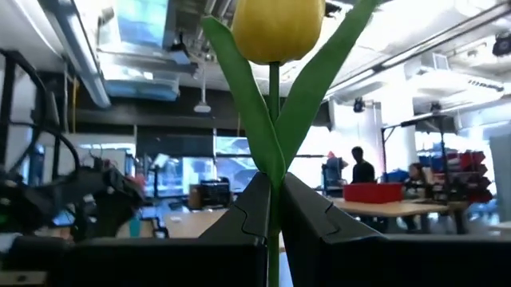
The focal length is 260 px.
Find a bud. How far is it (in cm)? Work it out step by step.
Location: (275, 29)
Endpoints: (231, 32), (320, 32)
Apparent span = 320 - 231 = 89 px
Real span ≈ 3.7 cm
Depth = focal length × real span / apparent span = 260 × 3.7 / 89 = 10.8 cm
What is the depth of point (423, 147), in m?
3.915
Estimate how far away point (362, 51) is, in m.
3.738
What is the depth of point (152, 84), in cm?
412.9
